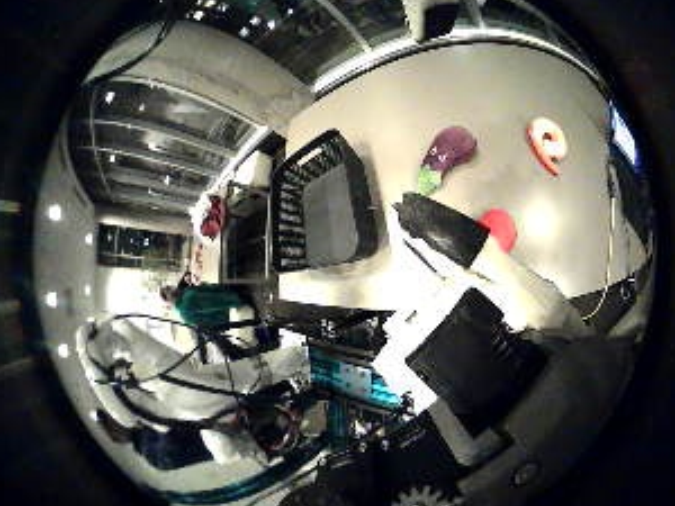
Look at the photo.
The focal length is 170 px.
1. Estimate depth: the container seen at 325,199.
0.562 metres
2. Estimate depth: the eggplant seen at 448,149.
0.278 metres
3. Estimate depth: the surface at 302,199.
0.634 metres
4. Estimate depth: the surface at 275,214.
0.528 metres
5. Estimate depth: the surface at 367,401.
0.345 metres
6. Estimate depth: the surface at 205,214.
1.359 metres
